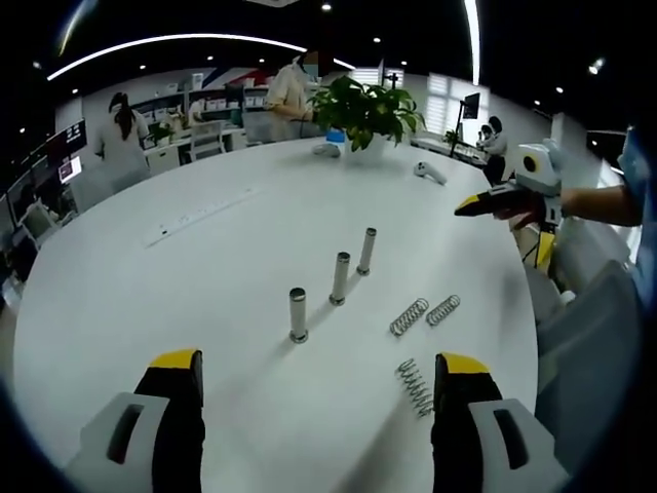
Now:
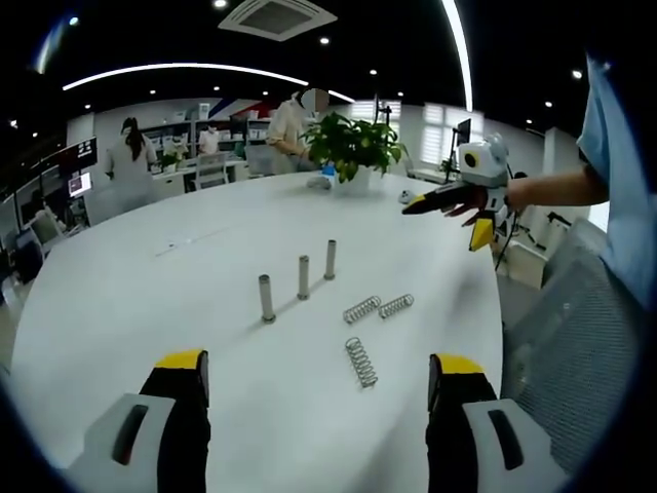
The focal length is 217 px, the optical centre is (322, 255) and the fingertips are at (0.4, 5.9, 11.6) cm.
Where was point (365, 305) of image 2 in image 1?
[411, 311]
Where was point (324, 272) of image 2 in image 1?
[358, 265]
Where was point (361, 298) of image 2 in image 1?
[407, 302]
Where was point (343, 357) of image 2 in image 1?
[395, 381]
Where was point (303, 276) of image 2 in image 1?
[340, 279]
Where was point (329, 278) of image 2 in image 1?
[363, 273]
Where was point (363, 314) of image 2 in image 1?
[411, 323]
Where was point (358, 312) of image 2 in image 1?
[405, 321]
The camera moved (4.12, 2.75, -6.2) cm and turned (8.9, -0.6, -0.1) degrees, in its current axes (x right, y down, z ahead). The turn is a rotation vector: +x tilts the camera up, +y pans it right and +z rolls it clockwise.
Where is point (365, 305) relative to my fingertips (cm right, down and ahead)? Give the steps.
Match in image 1: (411, 311)
Lens distortion: too large to triangulate
Depth ≈ 25.0 cm
Right of the camera ≈ 5.1 cm
Down from the camera ≈ 5.9 cm
Offset = (right, down, depth) - fingertips = (5.1, 5.9, 25.0) - (0.4, 5.9, 11.6) = (4.7, 0.0, 13.4) cm
Is that point where the fingertips would close? no
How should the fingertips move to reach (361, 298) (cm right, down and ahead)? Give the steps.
Match in image 1: (407, 302)
Lens distortion: small
Without the rotation = (407, 302) rotated by (-8.9, 0.6, 0.1) degrees = (414, 339)
Shift in x = 414 - 361 = 53 px
Pixels from centre = 414 - 322 = 92 px
Depth = (focal length * move right - pixels from centre * move ahead) / shift = (217 * 4.12 - 92 * (-6.2)) / 53 = (894.04 - (-570.4)) / 53 = 1464.44 / 53 = 27.6 cm
Right of the camera ≈ 5.1 cm
Down from the camera ≈ 5.5 cm
Offset = (right, down, depth) - fingertips = (5.1, 5.5, 27.6) - (0.4, 5.9, 11.6) = (4.7, -0.4, 16.0) cm
Is that point where the fingertips would close? no
